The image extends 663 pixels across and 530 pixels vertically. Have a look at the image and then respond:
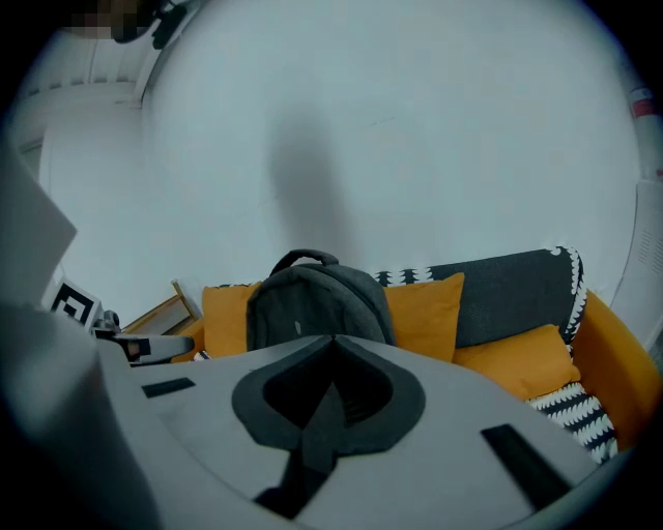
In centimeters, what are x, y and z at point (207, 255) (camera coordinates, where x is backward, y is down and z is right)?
(-73.7, -3.5, -68.8)

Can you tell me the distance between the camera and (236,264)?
2.149 ft

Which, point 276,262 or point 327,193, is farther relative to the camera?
point 276,262

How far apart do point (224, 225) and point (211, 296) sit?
1.147 ft

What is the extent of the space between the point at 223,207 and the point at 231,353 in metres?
0.588

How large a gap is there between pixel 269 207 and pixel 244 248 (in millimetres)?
230

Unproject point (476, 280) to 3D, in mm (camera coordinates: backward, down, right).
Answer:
(-295, 44, 342)

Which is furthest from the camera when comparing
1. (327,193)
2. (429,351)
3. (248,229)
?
(248,229)

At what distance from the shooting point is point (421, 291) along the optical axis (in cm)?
27.6

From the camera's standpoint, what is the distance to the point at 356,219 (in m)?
0.394

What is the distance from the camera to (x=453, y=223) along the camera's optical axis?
0.308 meters

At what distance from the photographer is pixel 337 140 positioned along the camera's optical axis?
32.9 centimetres

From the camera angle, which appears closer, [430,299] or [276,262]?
[430,299]

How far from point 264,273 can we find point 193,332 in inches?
22.62

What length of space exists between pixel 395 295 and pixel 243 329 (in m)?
0.493

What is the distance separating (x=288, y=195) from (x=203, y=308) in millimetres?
738

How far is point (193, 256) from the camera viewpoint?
82.2 centimetres

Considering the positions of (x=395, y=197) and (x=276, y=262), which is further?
(x=276, y=262)

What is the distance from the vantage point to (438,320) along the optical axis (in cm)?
24.7

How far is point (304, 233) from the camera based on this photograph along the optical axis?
466 millimetres

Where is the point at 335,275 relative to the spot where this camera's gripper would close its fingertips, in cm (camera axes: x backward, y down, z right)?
(-7.0, -3.7, 1.0)

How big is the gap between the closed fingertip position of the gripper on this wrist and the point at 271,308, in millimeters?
205

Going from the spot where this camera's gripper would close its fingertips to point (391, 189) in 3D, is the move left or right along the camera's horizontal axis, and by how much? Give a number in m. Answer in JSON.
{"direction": "right", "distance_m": 0.144}

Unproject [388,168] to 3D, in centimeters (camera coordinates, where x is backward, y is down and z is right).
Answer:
(-31.6, -21.3, 13.0)

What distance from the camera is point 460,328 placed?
300 mm

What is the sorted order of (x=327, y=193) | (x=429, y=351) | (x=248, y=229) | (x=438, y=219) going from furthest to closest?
(x=248, y=229), (x=327, y=193), (x=438, y=219), (x=429, y=351)

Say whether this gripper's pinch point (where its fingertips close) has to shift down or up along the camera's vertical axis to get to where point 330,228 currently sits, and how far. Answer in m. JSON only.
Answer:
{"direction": "up", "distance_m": 0.145}
